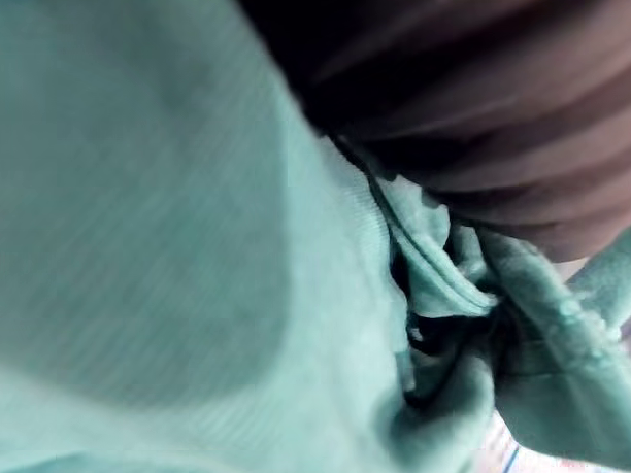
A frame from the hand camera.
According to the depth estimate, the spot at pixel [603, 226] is 68 mm from the camera.
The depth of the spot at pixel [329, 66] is 56 mm.
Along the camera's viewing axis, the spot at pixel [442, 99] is 55 mm out.
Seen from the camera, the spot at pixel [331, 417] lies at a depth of 59 mm.
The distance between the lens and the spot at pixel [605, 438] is 69 mm.
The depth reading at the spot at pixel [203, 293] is 49 mm.
